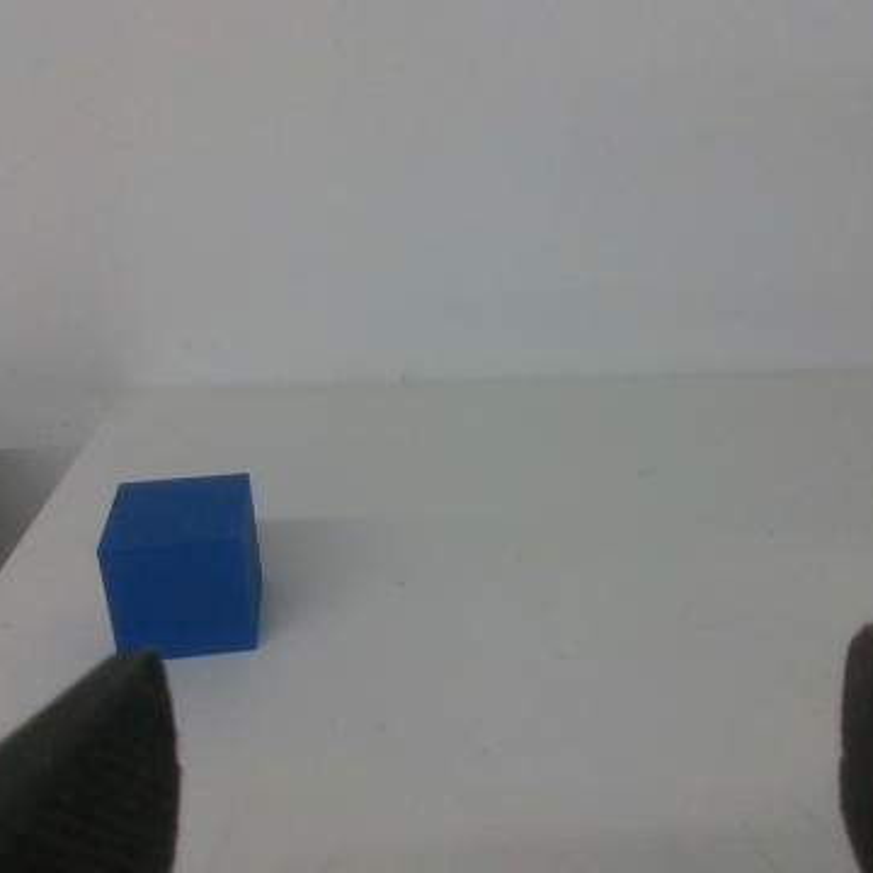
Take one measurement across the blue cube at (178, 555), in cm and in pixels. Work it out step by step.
Actual size ≈ 6.8 cm
Edges: (172, 481), (187, 655)
Apparent size = √((187 − 172)² + (655 − 481)²) = 175 px
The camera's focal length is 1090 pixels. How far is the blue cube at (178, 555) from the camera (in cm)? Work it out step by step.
Depth = focal length × actual size / apparent size = 1090 × 6.8 / 175 = 42.4 cm
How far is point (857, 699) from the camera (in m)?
0.114
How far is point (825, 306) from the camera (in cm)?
63.6
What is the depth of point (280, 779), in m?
0.364
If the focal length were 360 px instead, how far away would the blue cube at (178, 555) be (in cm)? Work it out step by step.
Depth = focal length × actual size / apparent size = 360 × 6.8 / 175 = 14.0 cm
